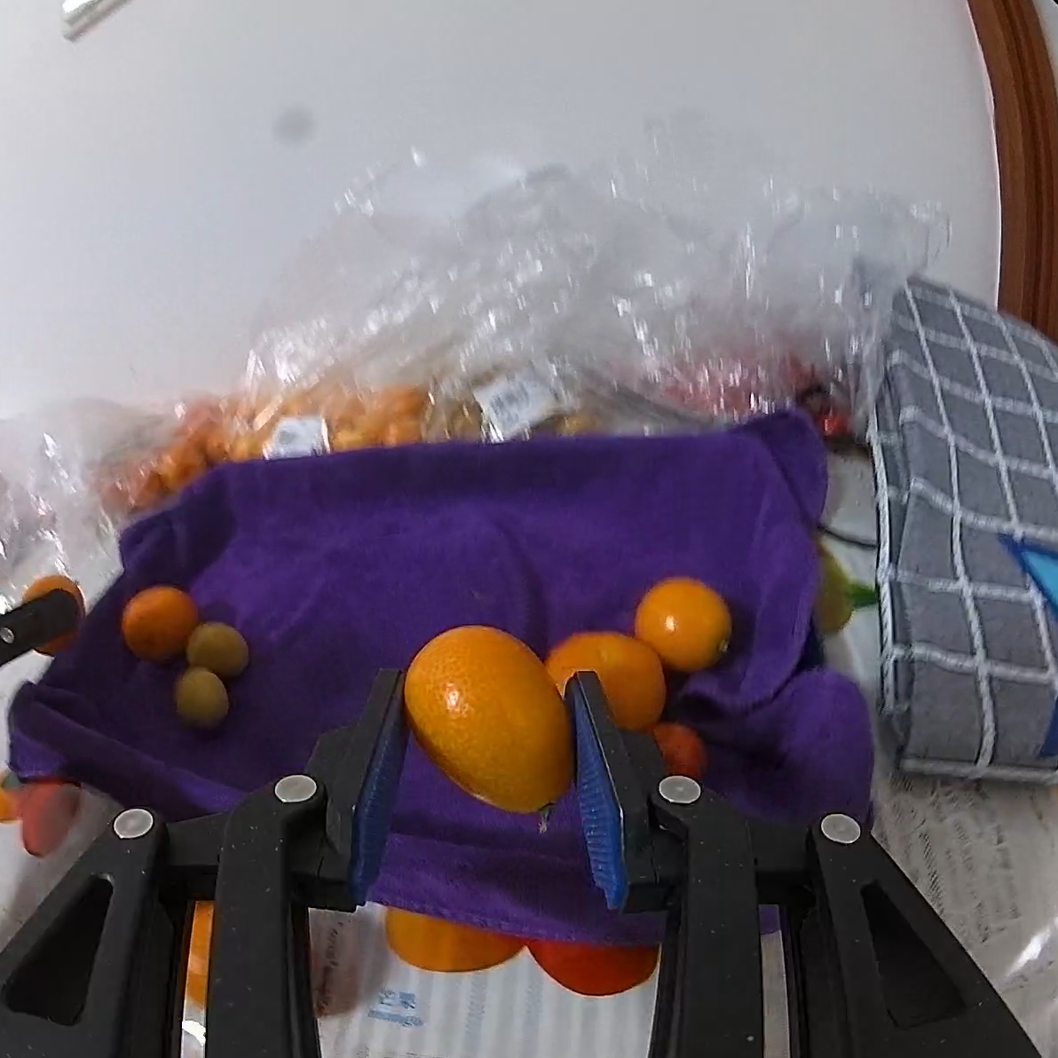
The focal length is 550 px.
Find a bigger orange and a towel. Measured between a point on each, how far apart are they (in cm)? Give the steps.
Bigger orange: pixel (488, 717), depth ≈ 9.8 cm
Towel: pixel (341, 561), depth ≈ 28.0 cm
Gap in the image plane ≈ 8.0 cm
Depth gap = 28.0 - 9.8 = 18.2 cm
Total distance = sqrt(gap in the image plane^2 + depth gap^2) = sqrt(8.0^2 + 18.2^2) = 19.9 cm
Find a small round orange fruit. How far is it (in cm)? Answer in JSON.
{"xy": [681, 617], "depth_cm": 17.5}
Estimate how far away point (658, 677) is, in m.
0.162
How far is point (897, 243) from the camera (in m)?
0.200
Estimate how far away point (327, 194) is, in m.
0.358
